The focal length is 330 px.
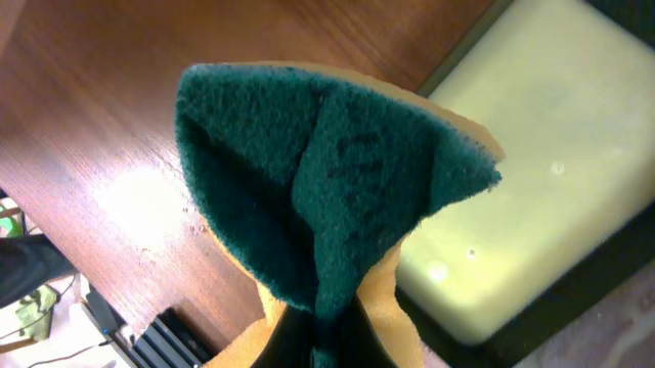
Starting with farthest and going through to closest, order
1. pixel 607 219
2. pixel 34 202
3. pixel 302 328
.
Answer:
pixel 34 202, pixel 607 219, pixel 302 328

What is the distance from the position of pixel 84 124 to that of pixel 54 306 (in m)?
1.645

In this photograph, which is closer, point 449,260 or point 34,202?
point 449,260

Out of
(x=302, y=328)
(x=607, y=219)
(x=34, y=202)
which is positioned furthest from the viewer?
(x=34, y=202)

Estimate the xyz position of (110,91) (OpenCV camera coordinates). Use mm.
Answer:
(-236, -101, 355)

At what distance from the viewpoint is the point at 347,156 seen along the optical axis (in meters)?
0.076

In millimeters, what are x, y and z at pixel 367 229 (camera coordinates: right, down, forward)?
(9, 11, 79)

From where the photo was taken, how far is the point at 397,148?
0.077 m

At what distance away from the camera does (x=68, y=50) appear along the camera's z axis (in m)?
0.364

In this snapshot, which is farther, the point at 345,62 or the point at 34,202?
the point at 34,202

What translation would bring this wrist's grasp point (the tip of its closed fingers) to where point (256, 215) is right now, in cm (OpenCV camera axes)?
(-1.7, -2.6, -1.2)

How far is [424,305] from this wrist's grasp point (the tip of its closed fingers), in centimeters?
22.4

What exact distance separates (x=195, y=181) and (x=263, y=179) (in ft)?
0.052

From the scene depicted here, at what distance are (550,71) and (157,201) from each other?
38.0cm

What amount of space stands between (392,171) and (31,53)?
1.598 ft

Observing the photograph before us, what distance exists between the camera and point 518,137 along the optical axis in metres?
0.258

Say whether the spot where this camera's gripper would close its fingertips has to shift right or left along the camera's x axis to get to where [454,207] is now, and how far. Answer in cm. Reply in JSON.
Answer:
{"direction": "right", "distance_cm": 10.6}

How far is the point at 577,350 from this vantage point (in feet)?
0.862

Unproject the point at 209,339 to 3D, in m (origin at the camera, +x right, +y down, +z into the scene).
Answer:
(-0.128, 0.166, 0.353)

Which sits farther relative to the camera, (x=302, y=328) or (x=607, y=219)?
(x=607, y=219)

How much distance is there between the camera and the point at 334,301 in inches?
3.13

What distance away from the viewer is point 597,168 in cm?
24.7

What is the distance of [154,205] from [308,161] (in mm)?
332

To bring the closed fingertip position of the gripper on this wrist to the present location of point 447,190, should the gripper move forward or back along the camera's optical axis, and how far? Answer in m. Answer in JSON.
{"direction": "back", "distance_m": 0.018}

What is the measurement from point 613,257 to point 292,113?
0.276 meters

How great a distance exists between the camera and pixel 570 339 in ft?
0.864

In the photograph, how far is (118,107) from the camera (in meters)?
0.354
